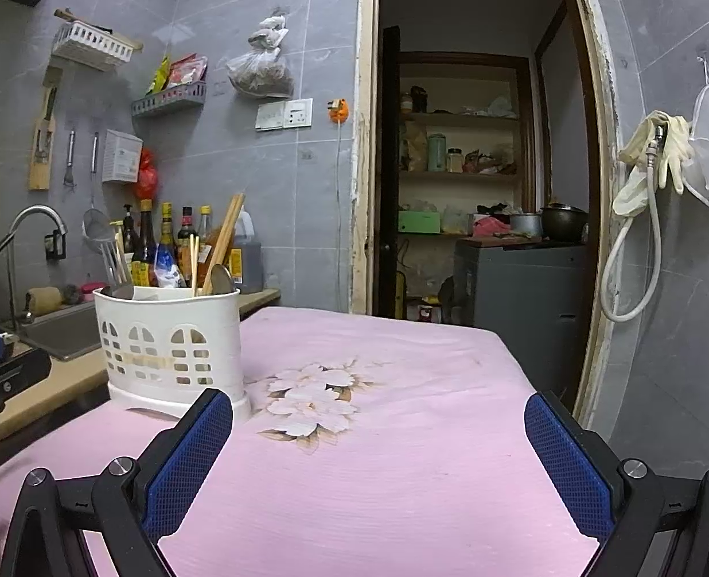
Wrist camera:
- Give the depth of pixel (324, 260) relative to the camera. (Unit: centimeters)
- About 96.8 centimeters.
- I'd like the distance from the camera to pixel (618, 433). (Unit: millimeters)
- About 797 millimeters.
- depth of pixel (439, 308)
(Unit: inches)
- About 77.0 inches.
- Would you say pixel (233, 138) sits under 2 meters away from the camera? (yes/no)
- Yes.
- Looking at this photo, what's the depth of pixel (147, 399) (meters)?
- About 0.307 meters.
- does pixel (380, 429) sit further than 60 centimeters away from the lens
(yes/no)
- No.
